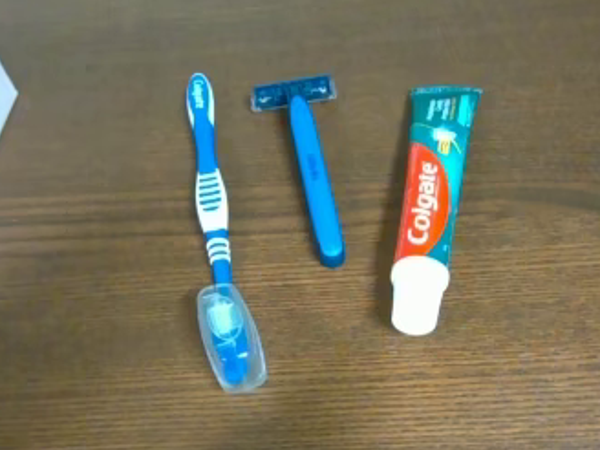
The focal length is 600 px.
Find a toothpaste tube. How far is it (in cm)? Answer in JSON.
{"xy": [443, 103], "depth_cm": 28.3}
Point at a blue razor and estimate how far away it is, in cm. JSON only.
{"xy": [289, 94], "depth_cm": 30.2}
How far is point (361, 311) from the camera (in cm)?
23.4
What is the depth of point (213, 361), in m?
0.210
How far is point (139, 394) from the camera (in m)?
0.220
